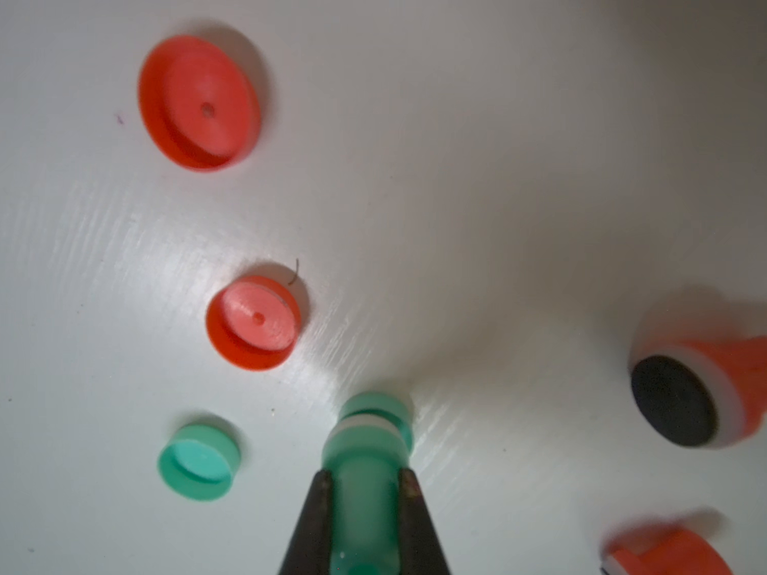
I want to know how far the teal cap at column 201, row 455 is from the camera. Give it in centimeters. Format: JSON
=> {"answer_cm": 12}
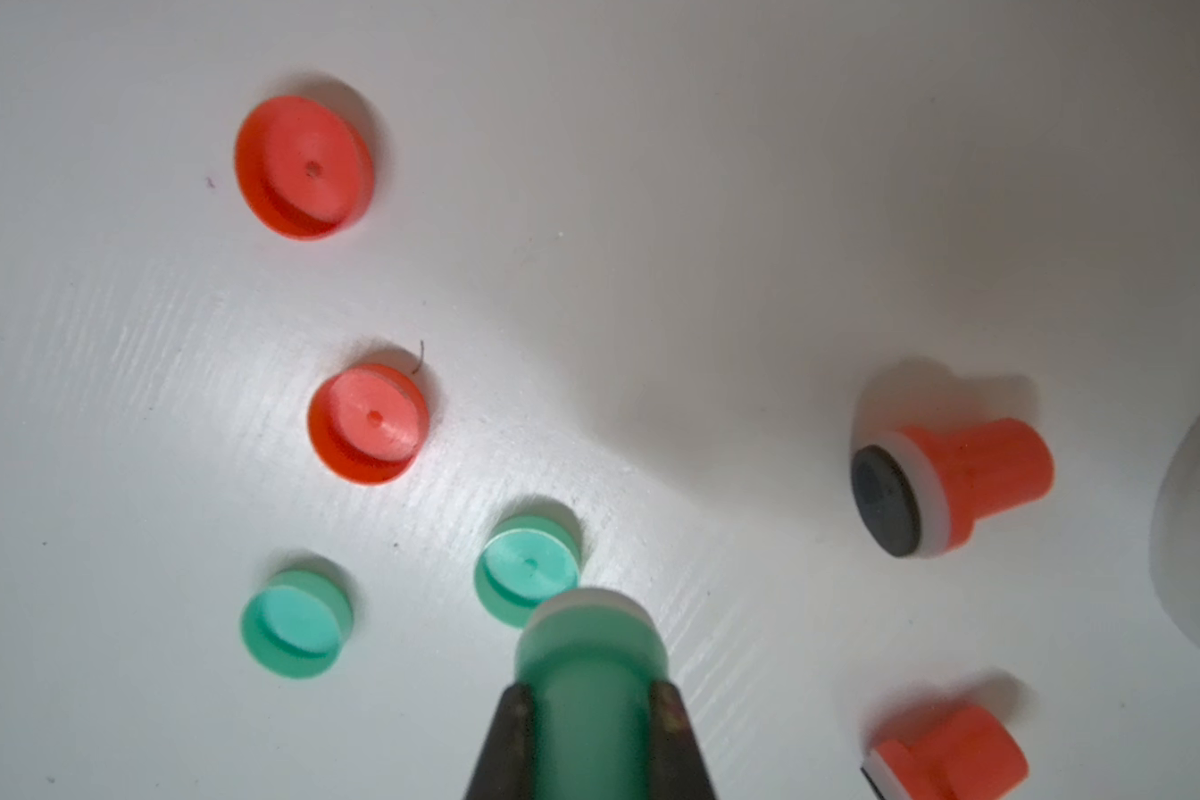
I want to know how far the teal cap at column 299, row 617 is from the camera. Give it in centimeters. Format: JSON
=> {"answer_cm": 16}
